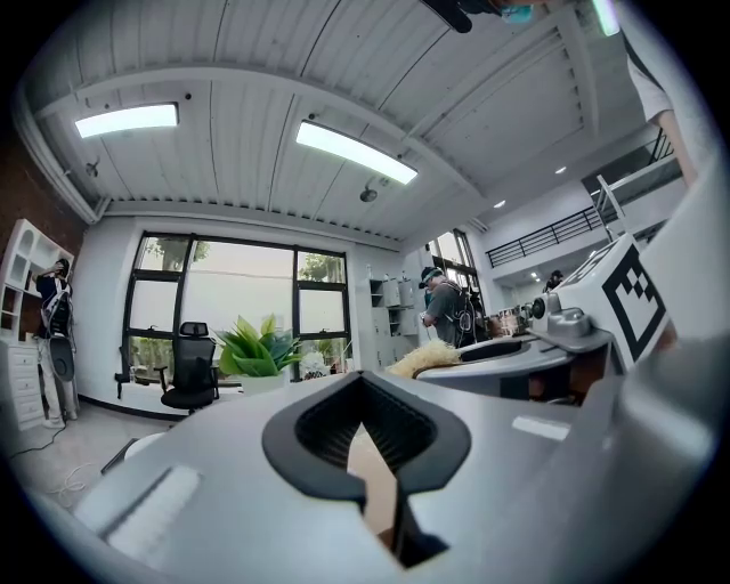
<question>is the point at 249,275 more distant from the lens than the point at 512,311
Format: JSON</question>
<answer>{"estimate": false}</answer>
<question>Which of the point at 370,275 and the point at 257,339 is the camera farther from? Format: JSON</question>
<answer>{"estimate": "point at 370,275"}</answer>
<question>How far away from the viewer does the point at 289,218 sit (m)? Format: JSON</question>
<answer>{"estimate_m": 2.50}</answer>
<question>What's the depth of the point at 201,307 in this frame (m)? Format: JSON</question>
<answer>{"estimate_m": 1.92}</answer>
